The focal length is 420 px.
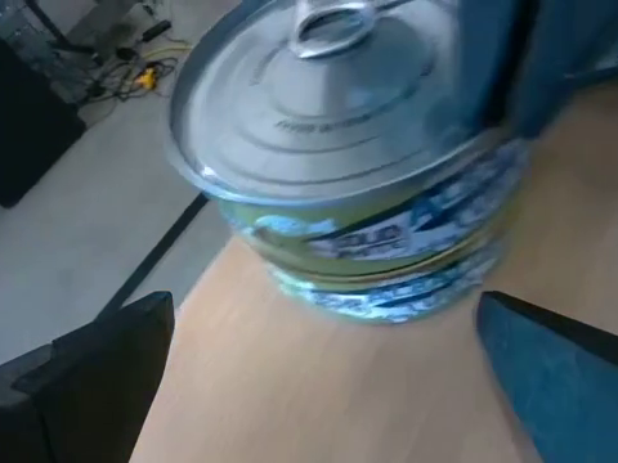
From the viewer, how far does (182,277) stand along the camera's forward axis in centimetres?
140.0

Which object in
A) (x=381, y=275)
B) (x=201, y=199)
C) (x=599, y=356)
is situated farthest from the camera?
(x=201, y=199)

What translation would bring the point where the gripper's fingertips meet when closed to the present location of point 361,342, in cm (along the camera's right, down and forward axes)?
(0.9, 1.1, 0.9)

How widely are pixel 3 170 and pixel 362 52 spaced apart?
233.6 cm

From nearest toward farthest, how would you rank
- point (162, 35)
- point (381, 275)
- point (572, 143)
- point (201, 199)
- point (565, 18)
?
point (565, 18) → point (381, 275) → point (572, 143) → point (201, 199) → point (162, 35)

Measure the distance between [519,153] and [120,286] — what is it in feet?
5.172

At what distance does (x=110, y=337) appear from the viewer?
0.248 feet

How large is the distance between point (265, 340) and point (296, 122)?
7.2 centimetres

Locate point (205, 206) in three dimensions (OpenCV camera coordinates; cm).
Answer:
(-39.0, -9.4, 154.7)

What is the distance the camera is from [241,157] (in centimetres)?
8.2

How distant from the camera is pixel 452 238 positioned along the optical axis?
0.086 meters

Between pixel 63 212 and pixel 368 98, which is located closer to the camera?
pixel 368 98

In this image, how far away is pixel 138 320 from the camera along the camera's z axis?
0.085 metres

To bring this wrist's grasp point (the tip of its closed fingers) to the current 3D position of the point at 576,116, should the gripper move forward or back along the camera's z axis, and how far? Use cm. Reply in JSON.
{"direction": "forward", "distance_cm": 2.5}

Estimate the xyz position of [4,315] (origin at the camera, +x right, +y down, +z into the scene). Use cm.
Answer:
(-120.5, 33.4, 157.8)

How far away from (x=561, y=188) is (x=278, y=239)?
0.294 feet

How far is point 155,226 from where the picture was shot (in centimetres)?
157.1

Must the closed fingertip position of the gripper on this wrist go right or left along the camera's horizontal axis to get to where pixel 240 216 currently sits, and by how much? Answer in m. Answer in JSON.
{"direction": "left", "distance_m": 0.019}

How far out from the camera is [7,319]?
1564 millimetres

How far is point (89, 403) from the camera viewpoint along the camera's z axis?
0.223 feet

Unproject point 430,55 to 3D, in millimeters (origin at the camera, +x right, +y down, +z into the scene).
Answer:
(23, -34, 80)

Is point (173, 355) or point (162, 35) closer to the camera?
point (173, 355)

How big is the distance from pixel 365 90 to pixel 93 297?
5.354 feet

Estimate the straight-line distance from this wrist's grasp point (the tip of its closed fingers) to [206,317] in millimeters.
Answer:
50

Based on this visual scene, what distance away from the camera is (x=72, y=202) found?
1.832m

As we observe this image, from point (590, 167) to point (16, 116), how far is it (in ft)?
7.625

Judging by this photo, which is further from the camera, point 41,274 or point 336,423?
point 41,274
